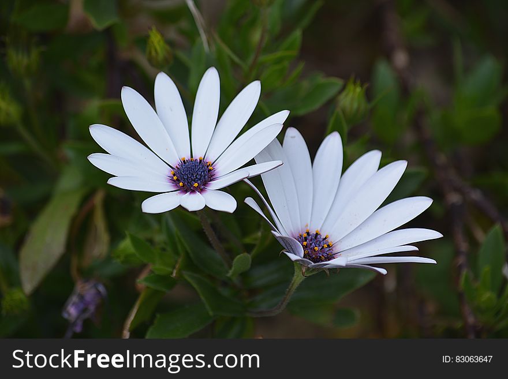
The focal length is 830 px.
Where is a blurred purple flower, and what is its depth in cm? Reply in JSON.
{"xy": [83, 304], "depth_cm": 31.1}
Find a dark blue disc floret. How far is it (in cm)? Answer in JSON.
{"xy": [191, 174], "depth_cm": 25.3}
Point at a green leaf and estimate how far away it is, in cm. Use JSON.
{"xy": [47, 238], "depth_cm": 31.9}
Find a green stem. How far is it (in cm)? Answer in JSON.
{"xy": [286, 297], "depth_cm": 25.6}
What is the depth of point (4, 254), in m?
0.331
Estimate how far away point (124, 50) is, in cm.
37.3
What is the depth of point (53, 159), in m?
0.356
